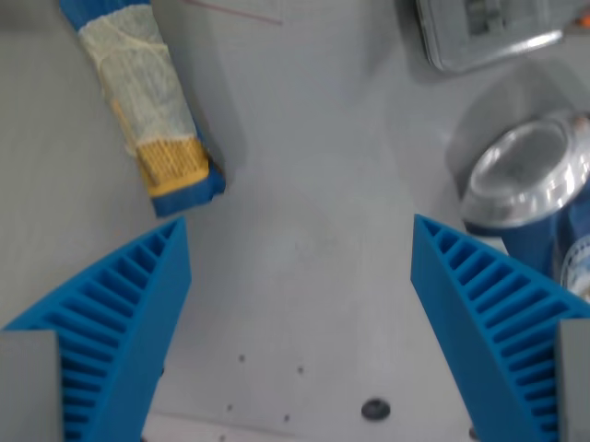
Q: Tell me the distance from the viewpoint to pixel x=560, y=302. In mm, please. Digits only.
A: 106
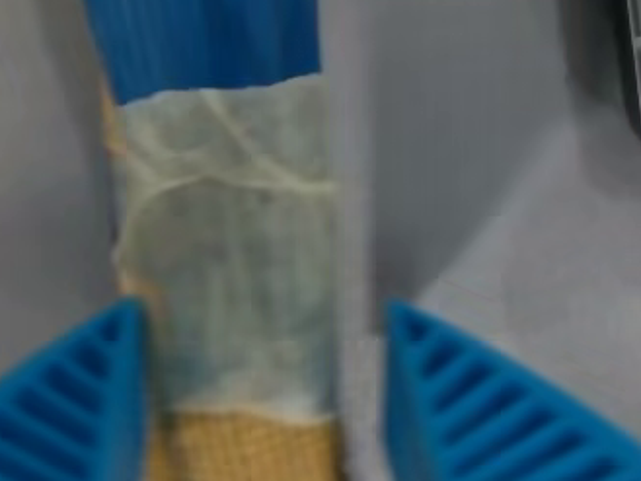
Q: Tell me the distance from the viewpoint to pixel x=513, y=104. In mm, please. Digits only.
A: 205
